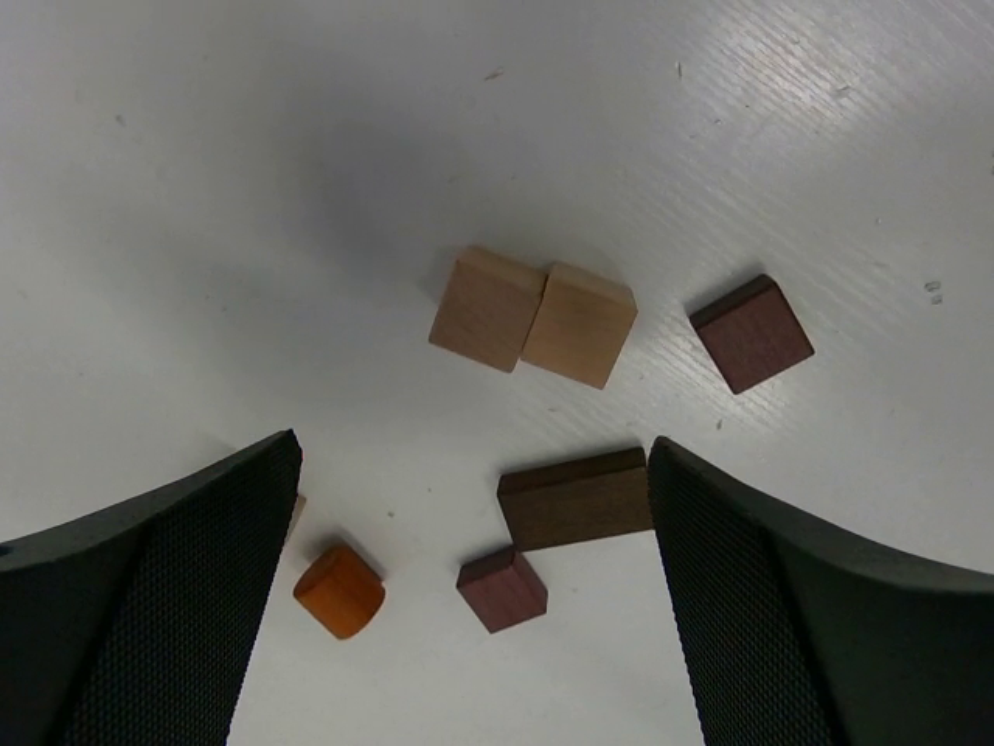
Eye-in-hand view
**Question:** From the wrist camera, does the dark brown block at (x=587, y=498) show up left or right of the gripper?
**Answer:** right

**Question:** fingertips to the small dark red-brown cube at (x=754, y=338) under 2 inches?
**Answer:** nope

**Question:** Check whether the orange cylinder at (x=339, y=589) sits less than 4.3 inches away from the jaw tips.
**Answer:** nope

**Question:** Which side of the fingers is the tan block at (x=587, y=311) on, and how far over?
**Answer:** right 1.4 inches

